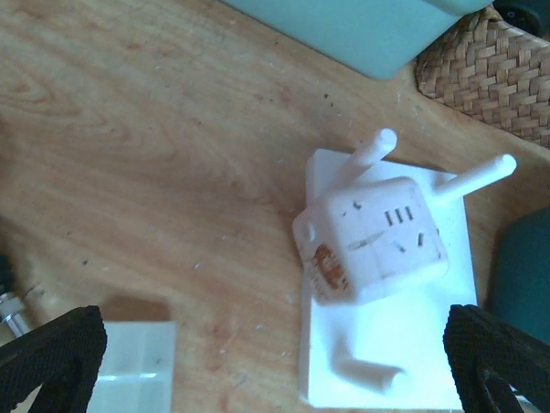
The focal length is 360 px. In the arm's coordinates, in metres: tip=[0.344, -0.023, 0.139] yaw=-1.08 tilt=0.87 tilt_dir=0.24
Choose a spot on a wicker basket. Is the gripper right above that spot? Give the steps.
Wicker basket: pixel (487, 69)
Spot straight below the gripper: (217, 334)
Gap right in the picture ≈ 0.185 m
Gap up in the picture ≈ 0.183 m
Picture right, in the arm's axes = (cos(yaw), sin(yaw)) = (cos(-1.08), sin(-1.08)) = (0.471, -0.882)
Picture up, in the arm's axes = (-sin(yaw), cos(yaw)) = (0.882, 0.471)
Move = gap right * picture right + gap up * picture up = 0.185 * (0.471, -0.882) + 0.183 * (0.882, 0.471) = (0.249, -0.077) m
Target = tip + move = (0.344, -0.023) + (0.249, -0.077) = (0.593, -0.100) m
Length of the move = sqrt(0.249^2 + (-0.077)^2) = 0.261 m
Lined up (within 0.02 m)? 0.261 >= 0.02, so no
